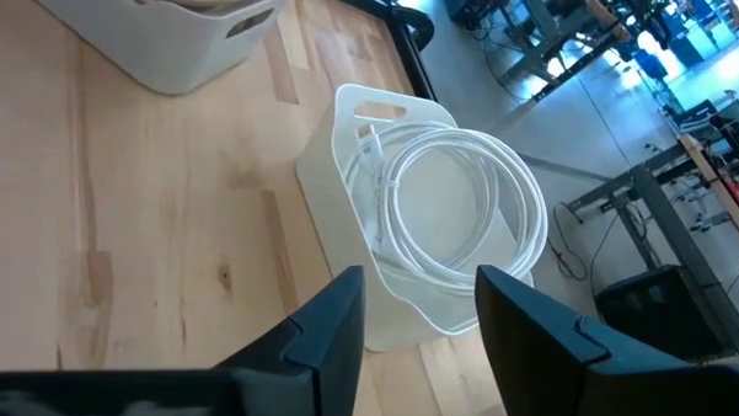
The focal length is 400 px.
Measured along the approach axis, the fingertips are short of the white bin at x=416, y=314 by 0.108 m.
